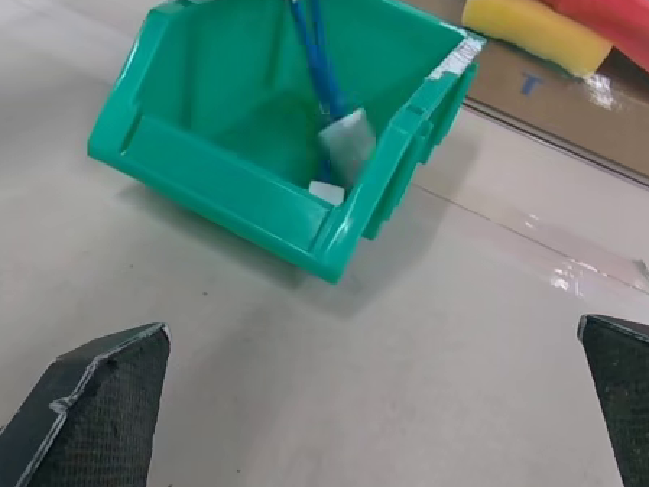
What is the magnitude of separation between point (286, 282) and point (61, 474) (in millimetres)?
187

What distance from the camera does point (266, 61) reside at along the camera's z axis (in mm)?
307

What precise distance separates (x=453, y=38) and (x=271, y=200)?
163 millimetres

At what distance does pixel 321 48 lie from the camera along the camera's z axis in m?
0.324

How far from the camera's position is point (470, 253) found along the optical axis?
304 millimetres

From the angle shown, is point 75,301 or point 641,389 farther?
point 75,301

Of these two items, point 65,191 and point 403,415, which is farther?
point 65,191

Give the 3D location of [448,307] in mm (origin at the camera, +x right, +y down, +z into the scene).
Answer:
(57, 30, 264)

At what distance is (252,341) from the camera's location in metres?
0.220

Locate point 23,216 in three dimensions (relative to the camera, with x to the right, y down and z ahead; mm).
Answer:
(-127, -11, 240)

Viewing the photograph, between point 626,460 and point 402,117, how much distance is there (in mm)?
163

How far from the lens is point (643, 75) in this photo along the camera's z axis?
1.345ft

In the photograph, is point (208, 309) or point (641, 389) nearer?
point (641, 389)

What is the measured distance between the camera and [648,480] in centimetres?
7.9

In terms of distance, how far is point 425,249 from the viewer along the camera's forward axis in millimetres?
295

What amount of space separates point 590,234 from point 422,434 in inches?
8.45

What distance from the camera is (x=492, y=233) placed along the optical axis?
32.7 centimetres
